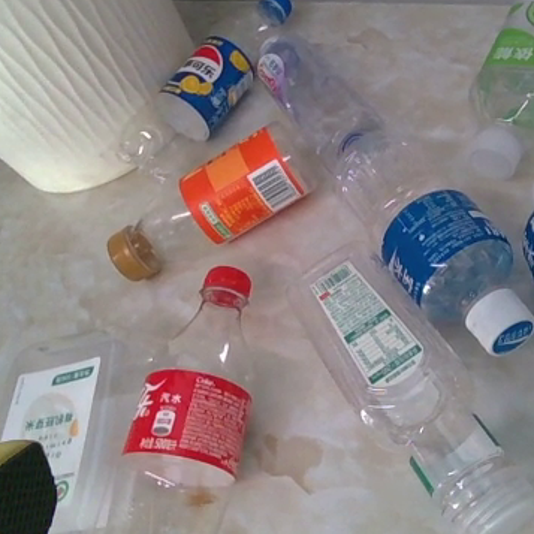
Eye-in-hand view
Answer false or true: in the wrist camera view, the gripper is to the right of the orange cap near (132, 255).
True
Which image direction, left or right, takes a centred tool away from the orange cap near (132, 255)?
Right
